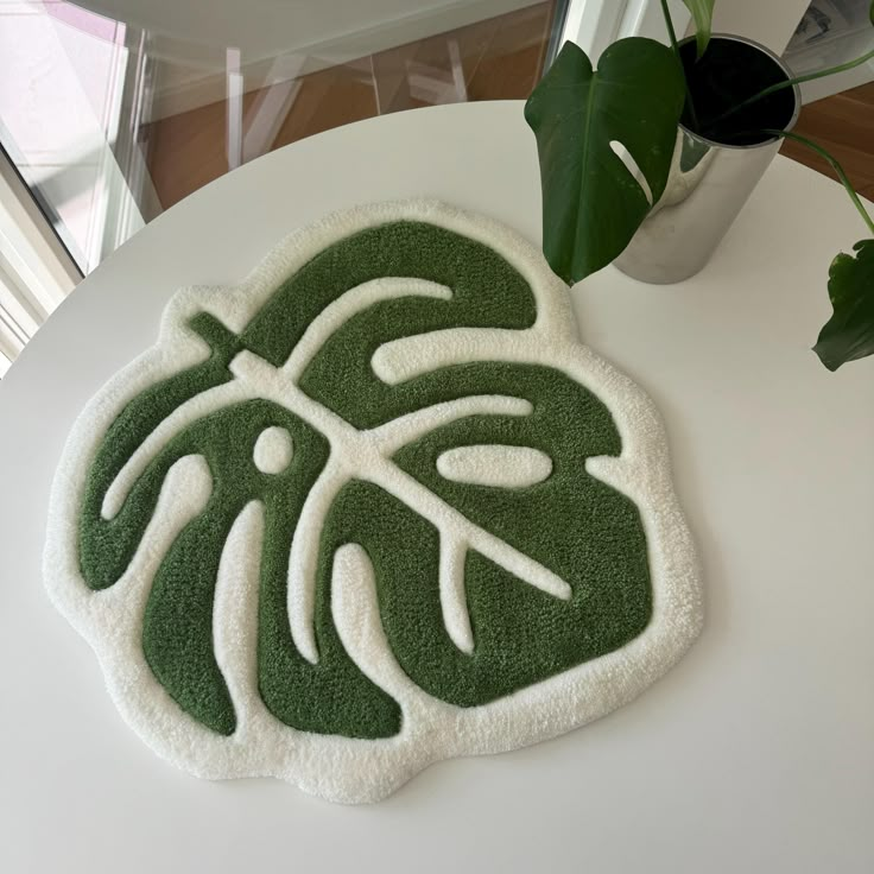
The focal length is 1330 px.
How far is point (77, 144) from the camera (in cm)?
147.0
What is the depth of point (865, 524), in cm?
109.9
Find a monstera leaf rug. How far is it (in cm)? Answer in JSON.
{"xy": [373, 515], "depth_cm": 108.6}
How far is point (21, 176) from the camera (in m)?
1.33
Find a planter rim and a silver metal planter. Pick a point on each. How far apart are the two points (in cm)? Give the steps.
Planter rim: at (784, 71), depth: about 108.3 cm
Silver metal planter: at (700, 200), depth: about 110.0 cm
Offset in the image plane: about 12.0 cm
Depth offset = 110.0 - 108.3 = 1.7 cm
Straight-line distance = sqrt(offset in the image plane^2 + depth offset^2) = sqrt(12.0^2 + 1.7^2) = 12.1 cm
